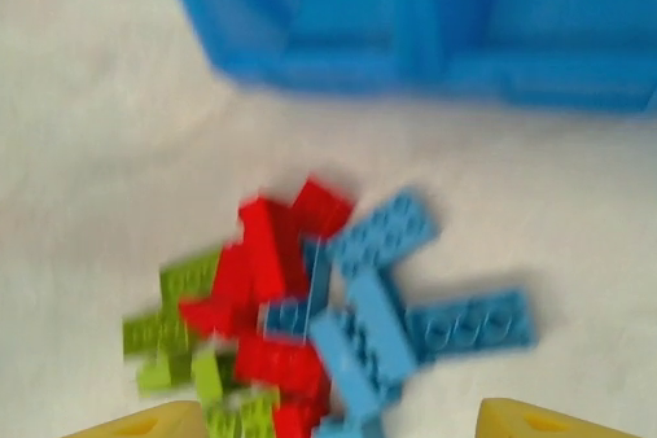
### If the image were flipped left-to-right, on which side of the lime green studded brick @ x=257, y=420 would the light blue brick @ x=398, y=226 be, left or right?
left

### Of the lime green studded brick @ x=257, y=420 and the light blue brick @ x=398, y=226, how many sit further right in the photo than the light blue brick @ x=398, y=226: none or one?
none

